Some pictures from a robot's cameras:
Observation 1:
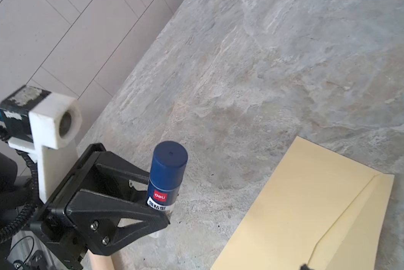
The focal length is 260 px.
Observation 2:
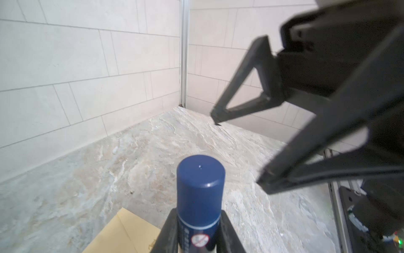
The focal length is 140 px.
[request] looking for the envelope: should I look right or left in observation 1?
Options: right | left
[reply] right
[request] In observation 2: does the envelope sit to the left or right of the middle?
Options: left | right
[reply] left
